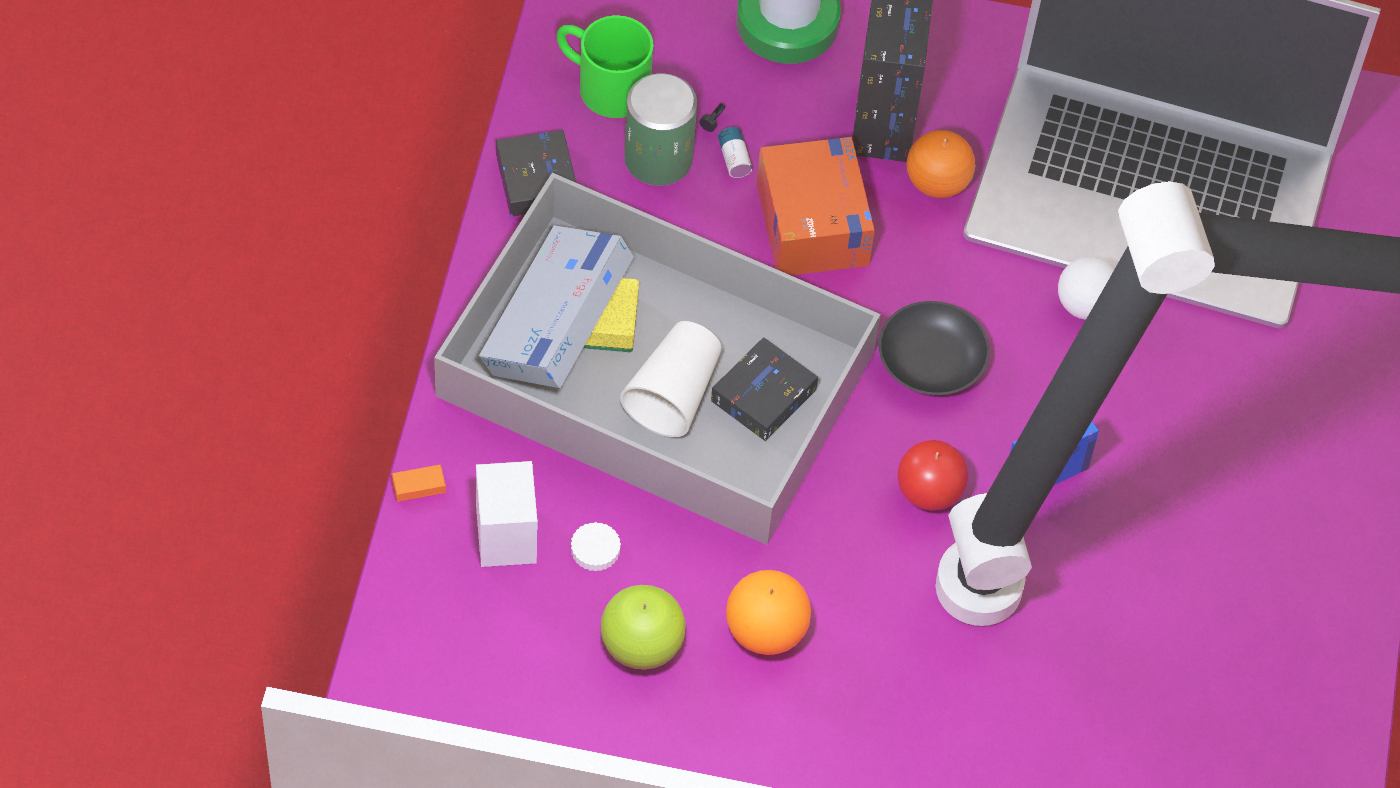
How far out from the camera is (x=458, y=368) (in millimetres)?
3575

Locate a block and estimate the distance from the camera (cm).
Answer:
[418, 483], 357.0 cm

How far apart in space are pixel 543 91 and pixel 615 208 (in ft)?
0.739

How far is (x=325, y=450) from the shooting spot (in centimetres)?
438.9

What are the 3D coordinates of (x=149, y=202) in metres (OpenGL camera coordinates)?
(-0.713, 0.248, -4.572)

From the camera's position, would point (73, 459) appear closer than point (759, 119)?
No

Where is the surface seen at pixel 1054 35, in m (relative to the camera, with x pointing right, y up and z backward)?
(0.385, 0.390, -3.838)

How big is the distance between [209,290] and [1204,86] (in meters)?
1.369

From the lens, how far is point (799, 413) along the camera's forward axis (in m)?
3.651

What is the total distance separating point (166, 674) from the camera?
4215 millimetres

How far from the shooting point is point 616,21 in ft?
12.528

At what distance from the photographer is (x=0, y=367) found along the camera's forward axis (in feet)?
14.532

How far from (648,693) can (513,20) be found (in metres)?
1.523

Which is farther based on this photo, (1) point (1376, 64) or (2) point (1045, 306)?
(1) point (1376, 64)

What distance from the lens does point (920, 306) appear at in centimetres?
370.7

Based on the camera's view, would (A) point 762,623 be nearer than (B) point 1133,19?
Yes

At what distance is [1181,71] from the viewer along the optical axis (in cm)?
382.3

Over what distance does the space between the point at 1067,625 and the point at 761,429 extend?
0.371 meters
